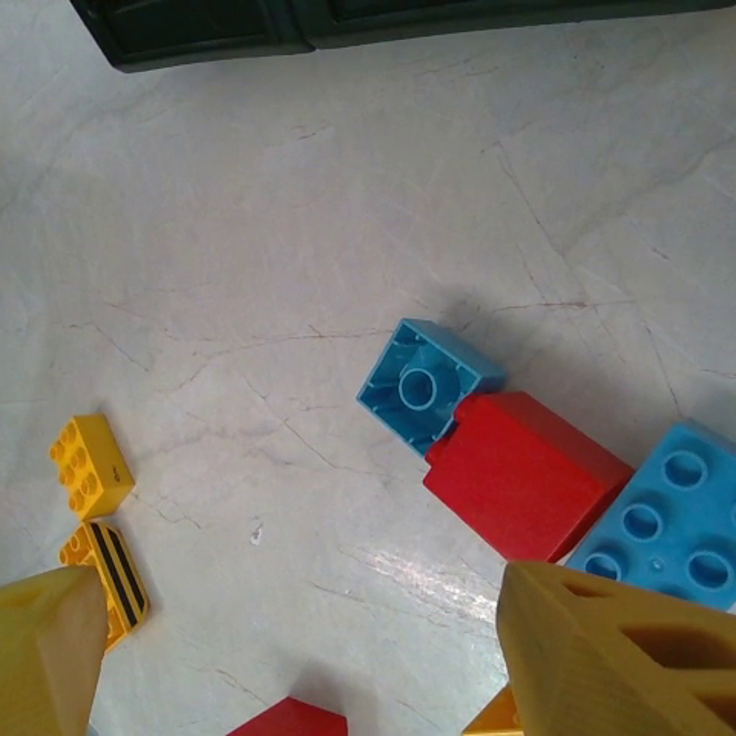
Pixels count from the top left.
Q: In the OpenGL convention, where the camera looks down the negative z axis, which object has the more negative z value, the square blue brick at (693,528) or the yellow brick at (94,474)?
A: the yellow brick
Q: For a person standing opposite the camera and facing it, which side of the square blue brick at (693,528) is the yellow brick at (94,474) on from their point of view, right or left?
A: right
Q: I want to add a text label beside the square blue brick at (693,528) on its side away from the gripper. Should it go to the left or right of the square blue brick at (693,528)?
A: right
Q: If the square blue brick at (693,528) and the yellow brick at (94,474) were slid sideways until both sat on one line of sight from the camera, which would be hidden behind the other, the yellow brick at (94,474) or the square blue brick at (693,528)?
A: the yellow brick
